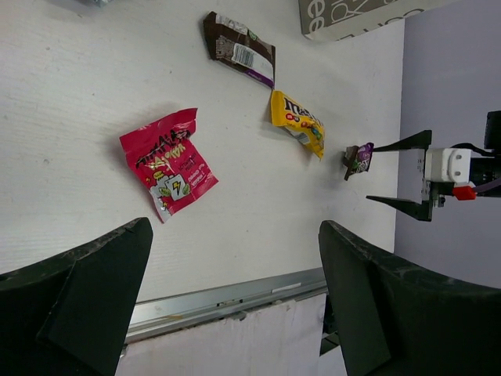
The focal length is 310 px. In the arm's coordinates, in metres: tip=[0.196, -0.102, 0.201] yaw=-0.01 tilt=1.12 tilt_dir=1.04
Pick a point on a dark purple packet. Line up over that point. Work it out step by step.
Dark purple packet: pixel (233, 45)
Spot straight below the gripper: (93, 209)
Error right in the image ≈ 0.148 m
Error up in the image ≈ 0.193 m
Image right, in the arm's axes = (cos(yaw), sin(yaw)) = (cos(-0.01), sin(-0.01)) = (1.000, -0.010)
Image up, in the arm's axes = (-sin(yaw), cos(yaw)) = (0.010, 1.000)
Move = error right × image right + error up × image up = 0.148 × (1.000, -0.010) + 0.193 × (0.010, 1.000) = (0.150, 0.192) m
Target = tip + move = (0.196, -0.102) + (0.150, 0.192) = (0.346, 0.090) m
Distance to move = √(0.150² + 0.192²) = 0.244 m
Lined up already (within 0.02 m)? 0.244 ≥ 0.02, so no
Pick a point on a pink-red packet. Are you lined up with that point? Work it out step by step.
Pink-red packet: pixel (164, 158)
Spot straight below the gripper: (93, 209)
Error right in the image ≈ 0.061 m
Error up in the image ≈ 0.051 m
Image right, in the arm's axes = (cos(yaw), sin(yaw)) = (cos(-0.01), sin(-0.01)) = (1.000, -0.010)
Image up, in the arm's axes = (-sin(yaw), cos(yaw)) = (0.010, 1.000)
Move = error right × image right + error up × image up = 0.061 × (1.000, -0.010) + 0.051 × (0.010, 1.000) = (0.062, 0.050) m
Target = tip + move = (0.196, -0.102) + (0.062, 0.050) = (0.258, -0.052) m
Distance to move = √(0.062² + 0.050²) = 0.080 m
Lined up (within 0.02 m)? 0.080 ≥ 0.02, so no
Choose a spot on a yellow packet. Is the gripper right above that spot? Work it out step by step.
Yellow packet: pixel (290, 115)
Spot straight below the gripper: (93, 209)
Error right in the image ≈ 0.246 m
Error up in the image ≈ 0.124 m
Image right, in the arm's axes = (cos(yaw), sin(yaw)) = (cos(-0.01), sin(-0.01)) = (1.000, -0.010)
Image up, in the arm's axes = (-sin(yaw), cos(yaw)) = (0.010, 1.000)
Move = error right × image right + error up × image up = 0.246 × (1.000, -0.010) + 0.124 × (0.010, 1.000) = (0.247, 0.122) m
Target = tip + move = (0.196, -0.102) + (0.247, 0.122) = (0.443, 0.020) m
Distance to move = √(0.247² + 0.122²) = 0.275 m
Lined up (within 0.02 m)? 0.275 ≥ 0.02, so no
